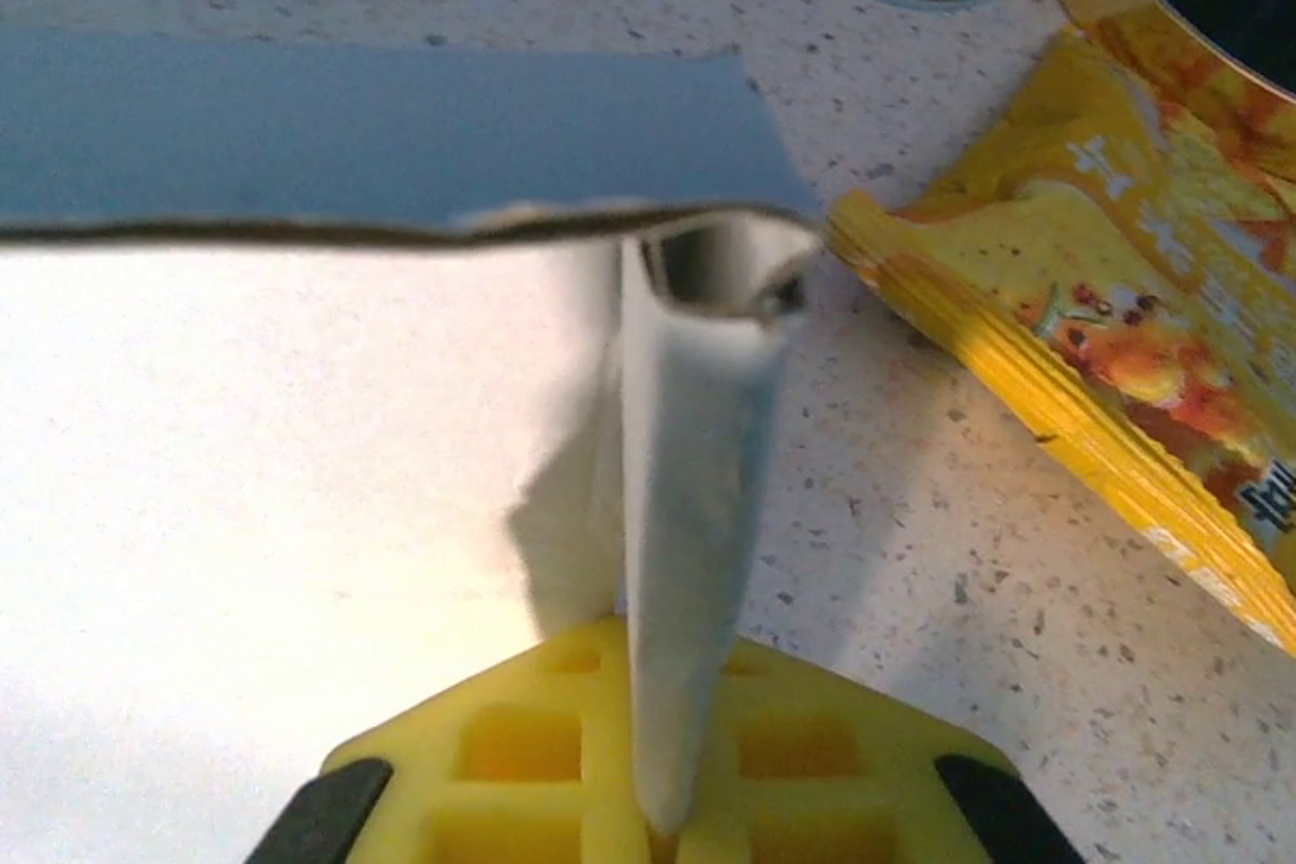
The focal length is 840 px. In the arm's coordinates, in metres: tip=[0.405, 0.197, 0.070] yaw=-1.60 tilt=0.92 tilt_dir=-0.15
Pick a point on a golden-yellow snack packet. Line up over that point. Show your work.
Golden-yellow snack packet: at (1129, 284)
Where the gripper would land: (611, 703)
Offset right in the picture ≈ 0.088 m
Offset up in the picture ≈ 0.067 m
Picture right, in the arm's axes = (cos(yaw), sin(yaw)) = (cos(-1.60), sin(-1.60)) = (-0.029, -1.000)
Picture up, in the arm's axes = (-sin(yaw), cos(yaw)) = (1.000, -0.029)
Move = offset right × picture right + offset up × picture up = 0.088 × (-0.029, -1.000) + 0.067 × (1.000, -0.029) = (0.064, -0.090) m
Goal = tip + move = (0.405, 0.197) + (0.064, -0.090) = (0.469, 0.107) m
Length of the move = √(0.064² + (-0.090)²) = 0.110 m
Lined up already (within 0.02 m)? 0.110 ≥ 0.02, so no
